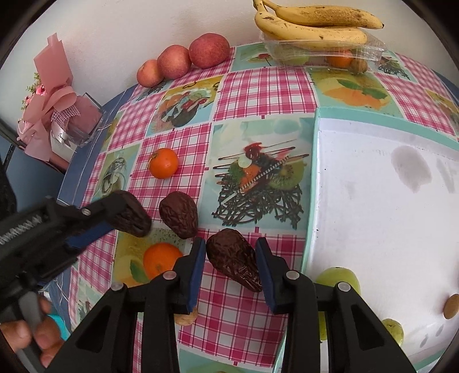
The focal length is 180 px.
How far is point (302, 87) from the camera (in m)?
0.165
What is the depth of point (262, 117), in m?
0.171
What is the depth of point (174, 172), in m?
0.184
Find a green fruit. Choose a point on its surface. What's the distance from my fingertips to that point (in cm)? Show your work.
Where the fingertips would meet: pixel (230, 245), depth ≈ 12.9 cm
Green fruit: pixel (289, 176), depth ≈ 14.4 cm
Forward = object depth - fingertip depth = 14.4 - 12.9 = 1.5 cm
Right of the fingertips ≈ 5.1 cm
Down from the fingertips ≈ -5.4 cm
Distance = √(forward² + right² + down²) = √(1.5² + 5.1² + (-5.4)²) = 7.6 cm
